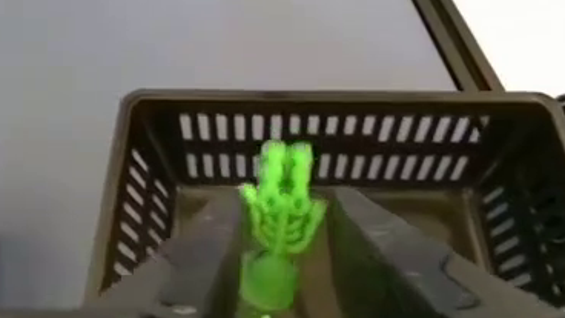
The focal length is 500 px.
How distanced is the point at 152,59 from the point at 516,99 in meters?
0.169

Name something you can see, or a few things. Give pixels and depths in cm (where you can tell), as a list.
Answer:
- slotted black tray (344,128)
- knobbly green trinket (277,211): 10.8 cm

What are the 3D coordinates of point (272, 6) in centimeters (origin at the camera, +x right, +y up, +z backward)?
(-0.6, 8.6, -27.7)

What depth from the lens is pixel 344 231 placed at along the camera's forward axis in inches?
3.61

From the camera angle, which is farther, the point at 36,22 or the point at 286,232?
the point at 36,22

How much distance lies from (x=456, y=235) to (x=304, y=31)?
0.129 m

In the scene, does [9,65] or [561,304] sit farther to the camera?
[9,65]

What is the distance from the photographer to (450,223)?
0.702ft

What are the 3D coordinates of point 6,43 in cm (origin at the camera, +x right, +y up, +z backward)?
(-15.1, 6.3, -25.3)

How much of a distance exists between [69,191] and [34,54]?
88 millimetres

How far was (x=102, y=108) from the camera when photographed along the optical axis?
0.238 m

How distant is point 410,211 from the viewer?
216 millimetres

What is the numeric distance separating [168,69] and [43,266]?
11.2cm

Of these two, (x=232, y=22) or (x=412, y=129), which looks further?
(x=232, y=22)

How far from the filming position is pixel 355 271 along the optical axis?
8.8 cm

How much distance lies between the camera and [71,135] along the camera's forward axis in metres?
0.228

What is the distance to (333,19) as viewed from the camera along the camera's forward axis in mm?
276

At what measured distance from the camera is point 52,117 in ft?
0.765
